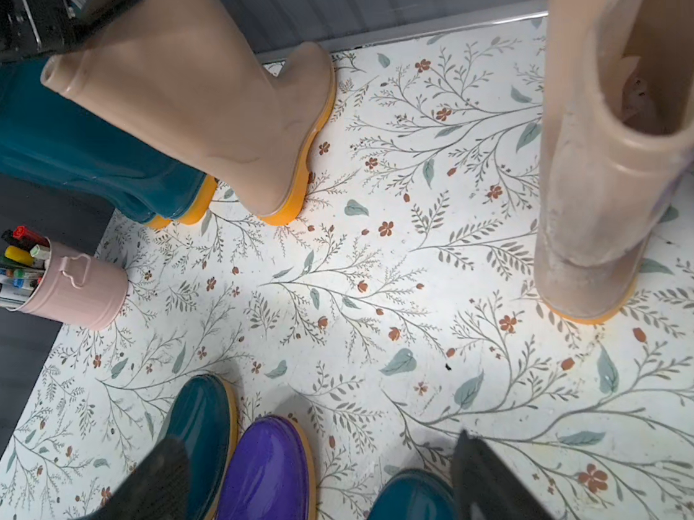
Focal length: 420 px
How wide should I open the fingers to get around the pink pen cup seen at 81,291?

10.6 centimetres

